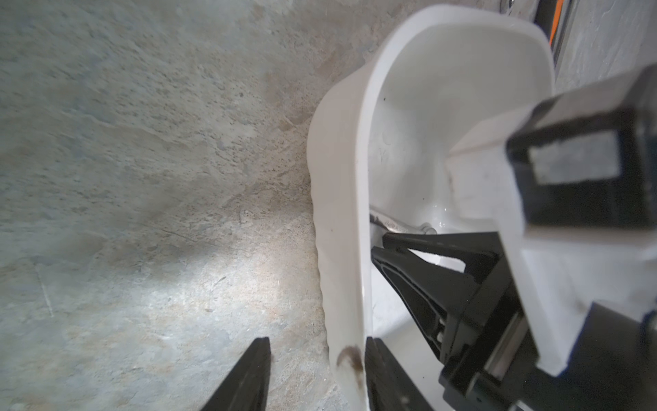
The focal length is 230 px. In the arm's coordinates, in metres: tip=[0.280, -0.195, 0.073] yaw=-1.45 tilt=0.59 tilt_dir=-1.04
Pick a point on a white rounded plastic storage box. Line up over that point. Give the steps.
White rounded plastic storage box: pixel (388, 150)
Going straight down, the gripper lands at: (272, 273)
Offset right in the picture ≈ 0.084 m
Offset up in the picture ≈ 0.071 m
Picture right, in the arm's axes = (cos(yaw), sin(yaw)) = (cos(-1.45), sin(-1.45)) = (0.121, -0.993)
Picture up, in the arm's axes = (-sin(yaw), cos(yaw)) = (0.993, 0.121)
Move = offset right × picture right + offset up × picture up = 0.084 × (0.121, -0.993) + 0.071 × (0.993, 0.121) = (0.081, -0.075) m
New position = tip + move = (0.280, -0.195) + (0.081, -0.075) = (0.361, -0.270) m
Length of the move = √(0.081² + (-0.075)²) = 0.110 m
Lined up before moving (within 0.02 m)? 0.110 ≥ 0.02, so no
